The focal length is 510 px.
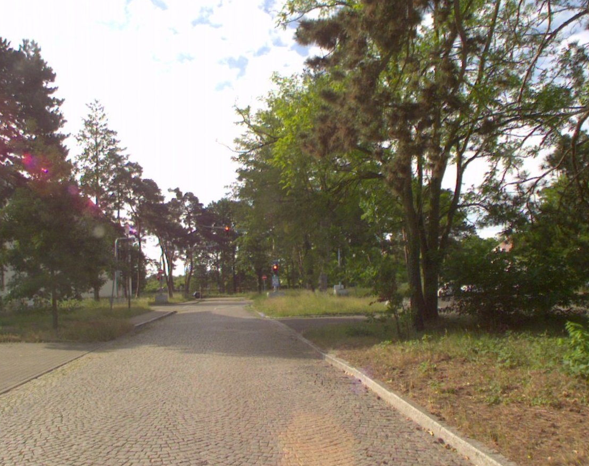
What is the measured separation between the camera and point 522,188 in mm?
13027

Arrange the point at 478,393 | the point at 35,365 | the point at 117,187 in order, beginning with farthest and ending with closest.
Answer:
the point at 117,187
the point at 35,365
the point at 478,393

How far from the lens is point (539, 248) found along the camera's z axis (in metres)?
13.5

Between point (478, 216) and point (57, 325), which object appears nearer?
point (478, 216)

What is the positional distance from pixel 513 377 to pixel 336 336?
6.86 meters

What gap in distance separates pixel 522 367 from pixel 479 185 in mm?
11224

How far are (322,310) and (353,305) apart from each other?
205cm

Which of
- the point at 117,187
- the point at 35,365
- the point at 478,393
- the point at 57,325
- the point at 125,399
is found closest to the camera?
the point at 478,393

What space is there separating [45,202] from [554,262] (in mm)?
16745

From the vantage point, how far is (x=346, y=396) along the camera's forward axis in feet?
23.3

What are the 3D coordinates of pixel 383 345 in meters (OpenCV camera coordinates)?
(1.91, 2.51, 11.79)

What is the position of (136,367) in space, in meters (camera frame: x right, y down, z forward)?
(-3.23, 2.67, 9.77)

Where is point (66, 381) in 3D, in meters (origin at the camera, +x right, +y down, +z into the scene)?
(-4.07, 2.60, 8.43)

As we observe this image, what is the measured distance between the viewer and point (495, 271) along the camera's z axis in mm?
13685

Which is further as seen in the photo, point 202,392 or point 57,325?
point 57,325

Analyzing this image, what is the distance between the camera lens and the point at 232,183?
56.2ft

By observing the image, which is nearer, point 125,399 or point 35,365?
point 125,399

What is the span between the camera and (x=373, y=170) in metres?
15.4

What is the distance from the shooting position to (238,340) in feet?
49.0

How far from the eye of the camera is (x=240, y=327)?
20177mm

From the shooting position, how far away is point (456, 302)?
14957 mm

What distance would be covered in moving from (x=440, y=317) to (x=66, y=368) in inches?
403

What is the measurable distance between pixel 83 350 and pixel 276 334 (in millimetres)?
6380
